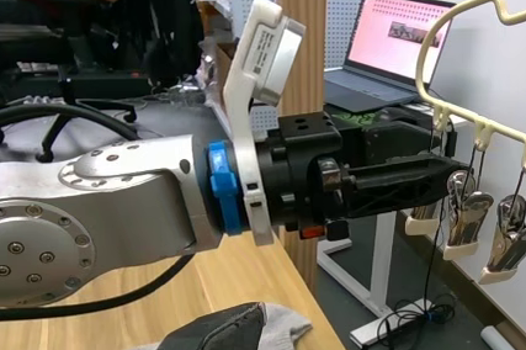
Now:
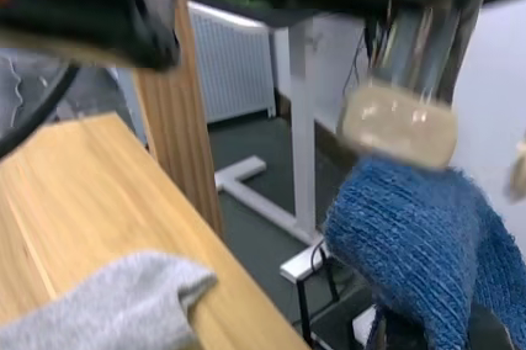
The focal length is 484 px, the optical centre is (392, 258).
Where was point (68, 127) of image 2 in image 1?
hidden
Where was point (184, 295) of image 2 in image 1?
[293, 333]
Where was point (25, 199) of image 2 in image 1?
[202, 260]
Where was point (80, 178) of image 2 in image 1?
[235, 250]
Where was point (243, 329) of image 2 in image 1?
out of view
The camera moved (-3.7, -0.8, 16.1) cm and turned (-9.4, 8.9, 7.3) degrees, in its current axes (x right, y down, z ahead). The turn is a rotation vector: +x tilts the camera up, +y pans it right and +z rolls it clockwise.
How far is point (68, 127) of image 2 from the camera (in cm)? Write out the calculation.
Match in image 1: hidden, so can't triangulate
Estimated depth ≈ 42.6 cm
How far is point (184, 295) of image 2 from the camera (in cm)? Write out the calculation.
Match in image 1: (293, 333)
Lens distortion: small
With the camera's turn undone = (293, 333) rotated by (9.4, -8.9, -7.3) degrees = (219, 272)
Disparity in x = 219 - 184 = 35 px
Pixels from centre = 219 - 392 = -173 px
Depth = (focal length · move right - pixels from centre · move ahead) / disparity = (484 · (-3.7) - (-173) · 16.1) / 35 = (-1790.8 - (-2785.3)) / 35 = 994.5 / 35 = 28.4 cm
